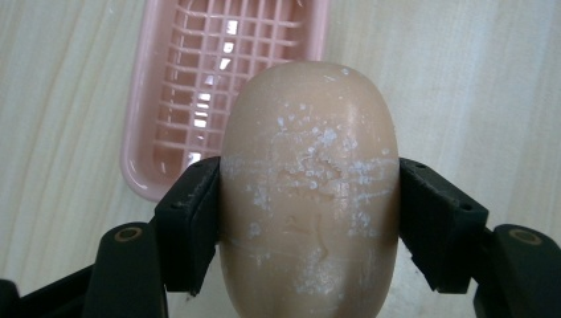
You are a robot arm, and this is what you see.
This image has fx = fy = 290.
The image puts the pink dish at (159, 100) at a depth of 14.1 cm.
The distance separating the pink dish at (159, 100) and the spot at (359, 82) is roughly 10.1 cm.
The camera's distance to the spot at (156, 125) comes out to 13.9 cm.
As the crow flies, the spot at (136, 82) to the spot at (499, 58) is 18.6 cm.
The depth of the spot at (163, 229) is 6.6 cm.
